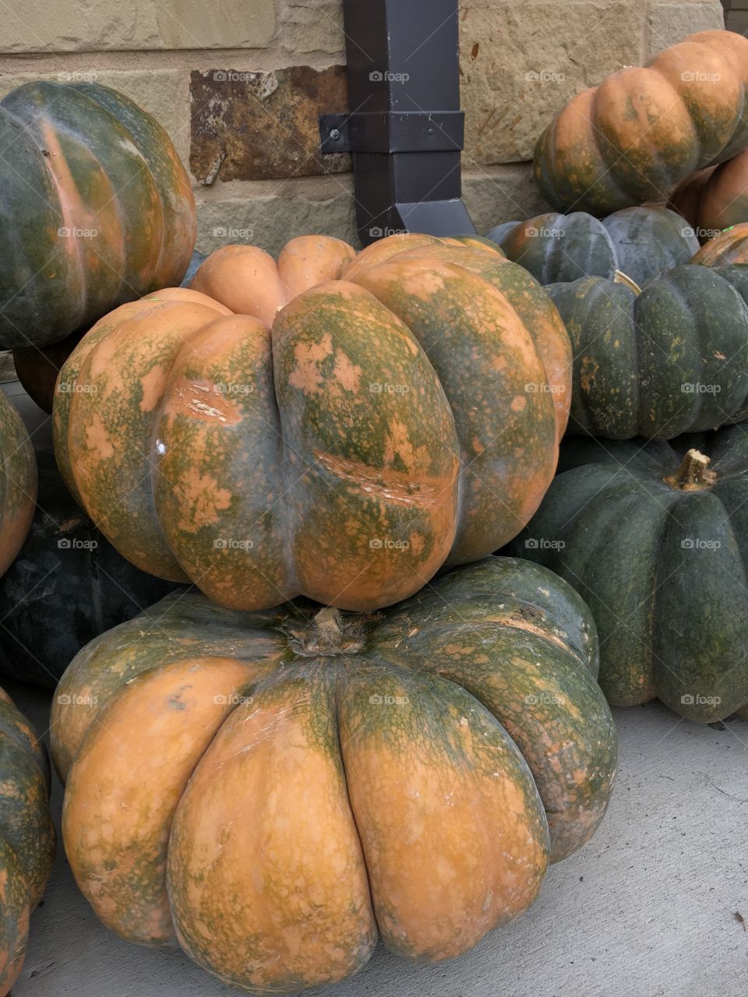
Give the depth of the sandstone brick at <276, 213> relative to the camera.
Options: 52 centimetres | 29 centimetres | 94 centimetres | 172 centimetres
172 centimetres
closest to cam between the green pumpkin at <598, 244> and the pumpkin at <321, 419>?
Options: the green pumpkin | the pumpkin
the pumpkin
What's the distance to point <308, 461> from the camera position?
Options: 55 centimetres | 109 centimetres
109 centimetres
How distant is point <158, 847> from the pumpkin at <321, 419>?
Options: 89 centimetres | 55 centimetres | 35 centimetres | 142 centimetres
35 centimetres
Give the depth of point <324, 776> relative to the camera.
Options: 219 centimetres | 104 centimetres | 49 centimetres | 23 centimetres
104 centimetres
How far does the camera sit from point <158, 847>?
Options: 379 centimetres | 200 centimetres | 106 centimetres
106 centimetres
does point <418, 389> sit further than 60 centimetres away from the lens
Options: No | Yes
Yes
